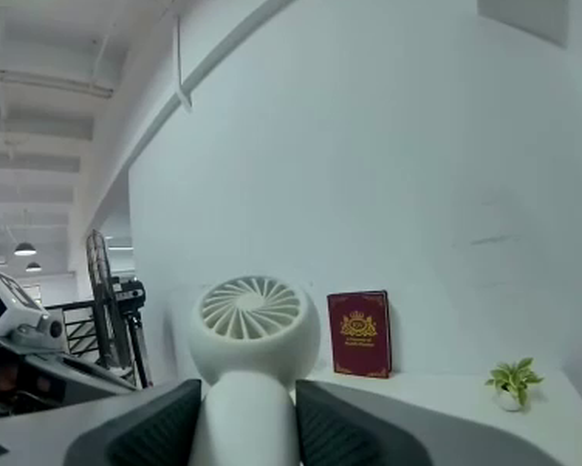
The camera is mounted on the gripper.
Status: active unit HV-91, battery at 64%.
[request] How long would a straight line from the small white hand fan at [249, 324] to the surface at [415, 242] be?
[reply] Roughly 54.4 cm in a straight line.
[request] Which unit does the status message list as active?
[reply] The active unit is HV-91.
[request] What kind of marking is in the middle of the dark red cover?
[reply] A gold crest-like emblem
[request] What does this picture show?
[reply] A gripper's dark jaws are around a white handheld fan in front of a white surface with a dark red book and a small potted plant.
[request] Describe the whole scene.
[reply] A white object with a round, slatted head stands between two dark gripper jaws in the foreground. Behind it, a dark red book stands upright and a small green plant sits on a white surface against a plain pale wall. On the left, there is some equipment and a tall dark fan in a larger room with hanging lamps.
